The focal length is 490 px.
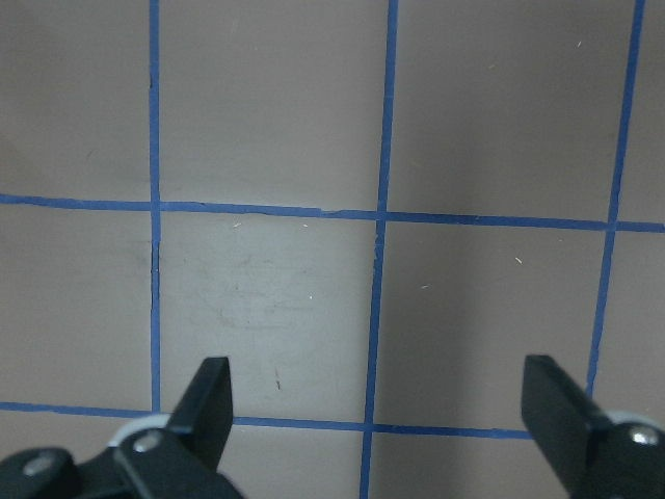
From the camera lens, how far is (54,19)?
1.599ft

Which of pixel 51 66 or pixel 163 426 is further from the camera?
pixel 51 66

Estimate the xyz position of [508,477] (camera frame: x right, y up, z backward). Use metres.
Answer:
(0.190, -0.260, -0.549)

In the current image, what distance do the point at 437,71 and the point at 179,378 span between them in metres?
0.429

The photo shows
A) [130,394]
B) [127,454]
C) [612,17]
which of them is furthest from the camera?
[130,394]

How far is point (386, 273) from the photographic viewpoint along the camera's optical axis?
0.518m

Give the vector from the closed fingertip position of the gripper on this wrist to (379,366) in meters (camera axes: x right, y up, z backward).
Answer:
(0.031, -0.091, -0.374)

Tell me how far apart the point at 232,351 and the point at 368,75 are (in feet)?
1.071

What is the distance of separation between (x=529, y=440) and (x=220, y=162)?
454 millimetres

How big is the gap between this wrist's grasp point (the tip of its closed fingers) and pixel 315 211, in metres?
0.361

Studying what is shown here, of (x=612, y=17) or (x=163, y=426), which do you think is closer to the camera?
(x=163, y=426)

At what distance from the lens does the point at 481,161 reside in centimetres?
49.9

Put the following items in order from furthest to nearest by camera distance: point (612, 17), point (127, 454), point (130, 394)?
point (130, 394) > point (612, 17) > point (127, 454)

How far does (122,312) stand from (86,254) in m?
0.073

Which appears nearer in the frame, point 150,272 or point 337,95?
point 337,95

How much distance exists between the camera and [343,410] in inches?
21.32

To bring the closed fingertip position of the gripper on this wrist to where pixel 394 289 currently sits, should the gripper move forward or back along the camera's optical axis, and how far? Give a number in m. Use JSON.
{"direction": "forward", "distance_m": 0.361}

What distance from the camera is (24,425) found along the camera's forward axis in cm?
55.3

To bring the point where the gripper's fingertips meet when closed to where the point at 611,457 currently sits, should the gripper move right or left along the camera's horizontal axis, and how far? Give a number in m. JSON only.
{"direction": "right", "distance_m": 0.040}

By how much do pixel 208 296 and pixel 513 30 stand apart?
0.415 m

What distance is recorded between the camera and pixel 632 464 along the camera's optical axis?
89 millimetres

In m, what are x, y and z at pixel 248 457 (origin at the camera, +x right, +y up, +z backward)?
(-0.105, -0.239, -0.552)

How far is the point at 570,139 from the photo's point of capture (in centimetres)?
49.3

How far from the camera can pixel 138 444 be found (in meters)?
0.096

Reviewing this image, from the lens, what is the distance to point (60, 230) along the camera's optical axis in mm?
519

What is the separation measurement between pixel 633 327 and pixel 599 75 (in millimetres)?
267

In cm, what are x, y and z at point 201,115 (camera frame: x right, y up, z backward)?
(-14.3, 13.5, -49.8)
